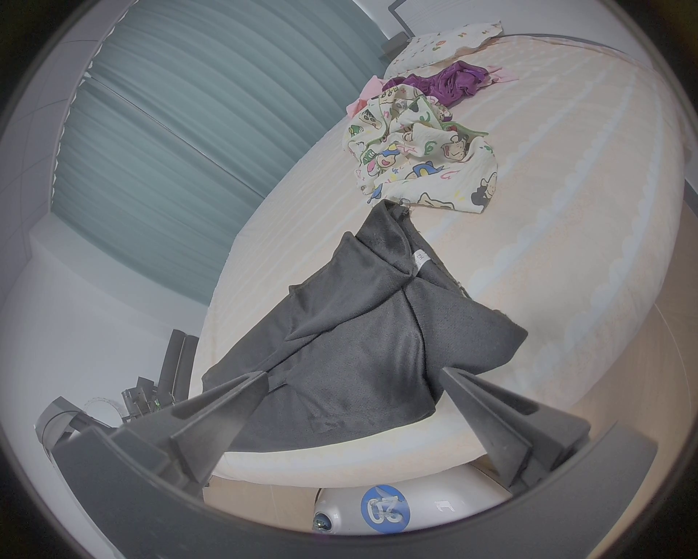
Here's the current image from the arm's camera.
<question>Is the spot at 221,217 nearer the camera than the spot at 293,382, or is it the reverse?</question>
<answer>Of the spot at 221,217 and the spot at 293,382, the shallower in depth is the spot at 293,382.</answer>
<question>Determine the distance from the spot at 402,172 to the spot at 221,217. Answer in cm.</question>
<answer>Measured in 3D, the distance from the spot at 402,172 to the spot at 221,217 is 186.2 cm.</answer>
<question>Give the 3D distance separating the spot at 410,221 and the spot at 349,148. Answer in cm.</question>
<answer>distance from the spot at 410,221 to the spot at 349,148 is roughly 24.2 cm</answer>
<question>What's the camera depth reading for the spot at 349,148 (cm)?</question>
<answer>Relative to the camera, the spot at 349,148 sits at a depth of 33.5 cm.</answer>
<question>ok so the spot at 402,172 and the spot at 488,148, which one is further away from the camera in this shot</question>
<answer>Measured from the camera, the farther of the spot at 402,172 and the spot at 488,148 is the spot at 402,172.</answer>
<question>How far off is the spot at 410,221 from whoever took this picture (cm)?</question>
<answer>From where the picture was taken, the spot at 410,221 is about 21.4 cm away.</answer>
